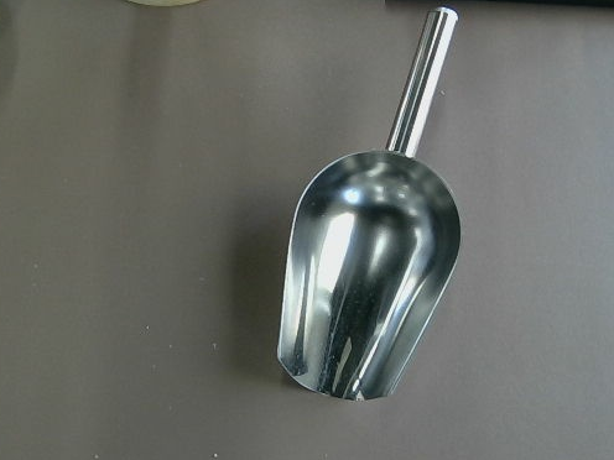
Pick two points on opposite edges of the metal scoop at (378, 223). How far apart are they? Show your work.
Actual size ≈ 23.5 cm
Edge pixels: (332, 394), (437, 9)
Size in the image = √((437 - 332)² + (394 - 9)²) = 399 px
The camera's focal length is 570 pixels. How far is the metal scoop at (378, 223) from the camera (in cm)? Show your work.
Distance from the camera = focal length × actual size / size in the image = 570 × 23.5 / 399 = 33.6 cm
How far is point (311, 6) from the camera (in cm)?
40.4
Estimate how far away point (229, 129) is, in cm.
38.4
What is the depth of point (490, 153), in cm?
37.9
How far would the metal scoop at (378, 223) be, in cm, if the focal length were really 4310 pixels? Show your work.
Distance from the camera = focal length × actual size / size in the image = 4310 × 23.5 / 399 = 253.8 cm
